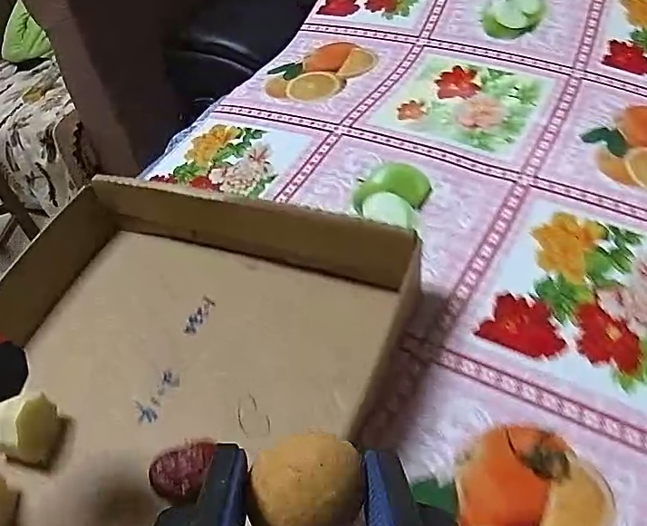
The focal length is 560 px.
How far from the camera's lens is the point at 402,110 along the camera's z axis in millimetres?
361

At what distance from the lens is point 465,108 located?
1.152 feet

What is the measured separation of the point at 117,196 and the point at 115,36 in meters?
1.083

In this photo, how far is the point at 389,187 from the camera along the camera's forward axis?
12.35 inches

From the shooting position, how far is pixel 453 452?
203 millimetres

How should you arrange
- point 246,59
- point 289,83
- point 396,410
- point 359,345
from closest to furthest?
point 396,410 < point 359,345 < point 289,83 < point 246,59

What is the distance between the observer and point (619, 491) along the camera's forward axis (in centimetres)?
17.5

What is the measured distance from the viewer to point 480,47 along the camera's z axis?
389 mm

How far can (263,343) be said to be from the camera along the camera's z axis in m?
0.252

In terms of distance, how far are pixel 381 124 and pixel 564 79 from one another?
0.447ft

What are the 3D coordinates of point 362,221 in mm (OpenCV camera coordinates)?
(17, -18, 244)

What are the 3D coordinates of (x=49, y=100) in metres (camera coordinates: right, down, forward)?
(-0.886, -0.552, 1.621)

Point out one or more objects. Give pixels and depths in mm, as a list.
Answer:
- yellow fruit [305,488]: 103 mm

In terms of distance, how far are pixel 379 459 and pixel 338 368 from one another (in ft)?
0.415

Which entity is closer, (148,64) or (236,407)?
(236,407)

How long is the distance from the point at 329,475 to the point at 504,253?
189 mm

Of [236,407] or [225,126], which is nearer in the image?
[236,407]

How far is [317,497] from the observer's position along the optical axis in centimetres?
10.3
